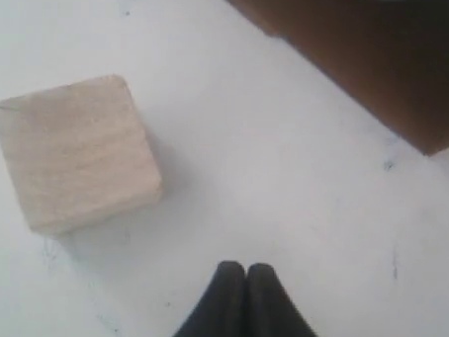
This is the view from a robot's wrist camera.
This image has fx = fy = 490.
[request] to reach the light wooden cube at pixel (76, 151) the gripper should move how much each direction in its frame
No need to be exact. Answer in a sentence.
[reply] 3 inches left, 0 inches up and 4 inches forward to get there.
